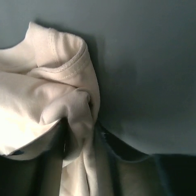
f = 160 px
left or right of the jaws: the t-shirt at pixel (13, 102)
Left
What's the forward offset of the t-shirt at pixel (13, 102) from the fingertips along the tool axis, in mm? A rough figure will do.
22 mm
